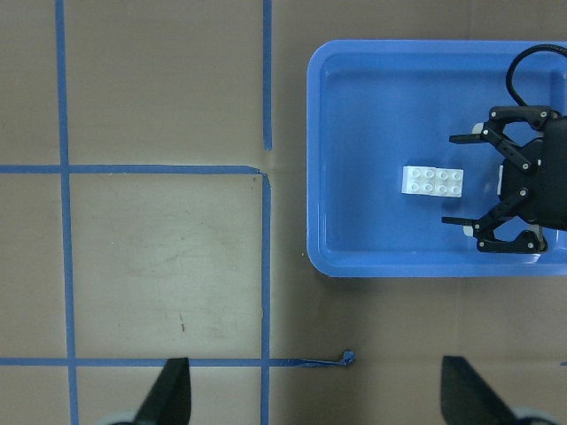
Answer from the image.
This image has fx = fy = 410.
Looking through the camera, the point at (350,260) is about 488 millimeters away.
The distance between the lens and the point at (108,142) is 488 millimeters.
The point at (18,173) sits 490 millimeters from the camera.
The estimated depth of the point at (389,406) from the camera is 523 millimeters.
